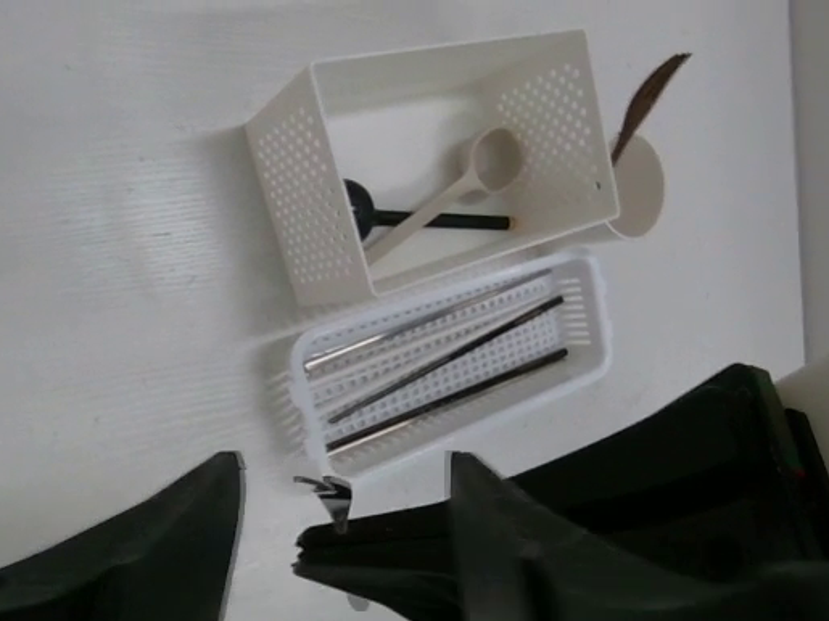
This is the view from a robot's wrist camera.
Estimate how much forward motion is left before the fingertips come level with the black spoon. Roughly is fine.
27 cm
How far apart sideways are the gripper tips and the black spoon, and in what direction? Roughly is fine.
right 1 cm
